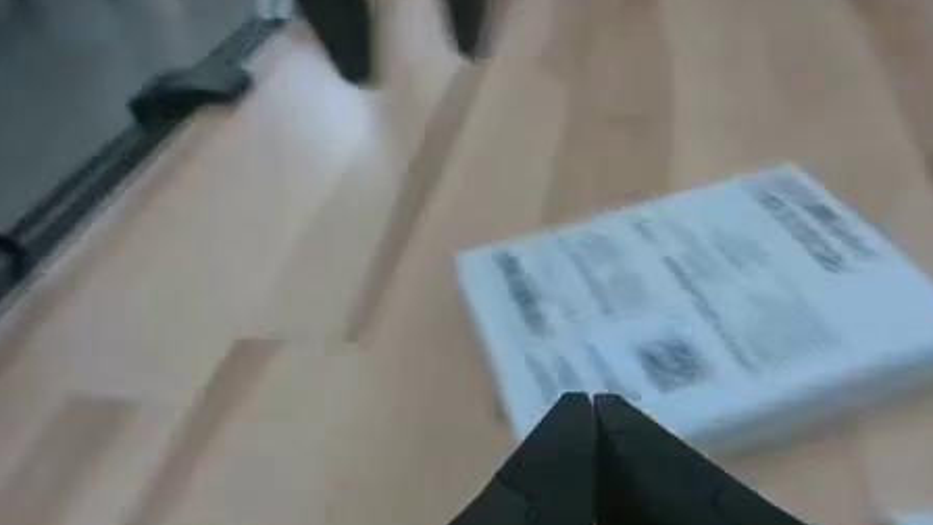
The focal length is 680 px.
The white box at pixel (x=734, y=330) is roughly 119 millimetres across.
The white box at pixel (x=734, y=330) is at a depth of 177 millimetres.
